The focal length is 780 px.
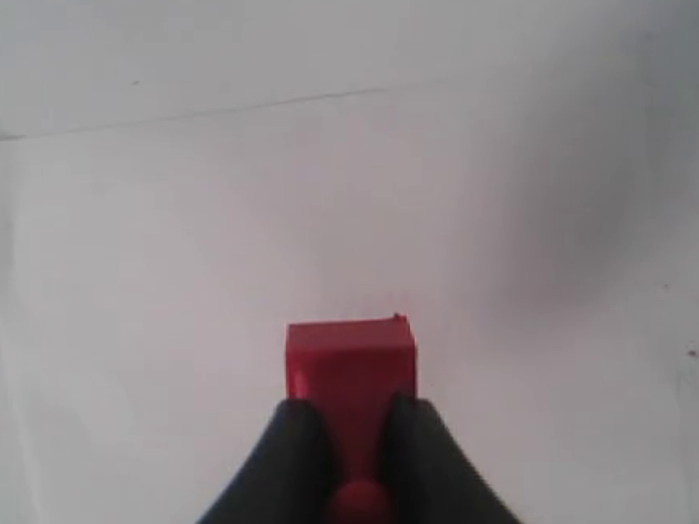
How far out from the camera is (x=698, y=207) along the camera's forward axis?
16.6 centimetres

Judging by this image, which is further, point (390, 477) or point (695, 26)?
point (695, 26)

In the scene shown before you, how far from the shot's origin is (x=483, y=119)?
165mm

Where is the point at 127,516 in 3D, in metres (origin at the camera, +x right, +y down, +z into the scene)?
(-0.049, 0.057, 0.176)

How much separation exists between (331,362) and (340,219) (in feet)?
0.188

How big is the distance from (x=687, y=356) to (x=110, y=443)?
127mm

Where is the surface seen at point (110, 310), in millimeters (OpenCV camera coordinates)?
(-52, 11, 171)

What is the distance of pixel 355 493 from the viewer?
104 millimetres

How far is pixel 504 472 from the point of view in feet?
0.566

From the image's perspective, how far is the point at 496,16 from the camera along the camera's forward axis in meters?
0.163

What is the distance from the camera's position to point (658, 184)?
165mm

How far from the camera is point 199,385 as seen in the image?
172mm

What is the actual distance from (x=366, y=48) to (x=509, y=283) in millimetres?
59

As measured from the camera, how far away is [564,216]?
0.546ft

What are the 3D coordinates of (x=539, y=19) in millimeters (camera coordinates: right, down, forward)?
(40, -50, 163)

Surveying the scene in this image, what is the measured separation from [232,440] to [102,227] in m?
0.055

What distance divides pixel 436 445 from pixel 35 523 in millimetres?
118

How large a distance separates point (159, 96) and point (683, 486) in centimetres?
14.1

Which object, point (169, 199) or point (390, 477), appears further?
point (169, 199)

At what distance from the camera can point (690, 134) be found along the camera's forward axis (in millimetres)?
164
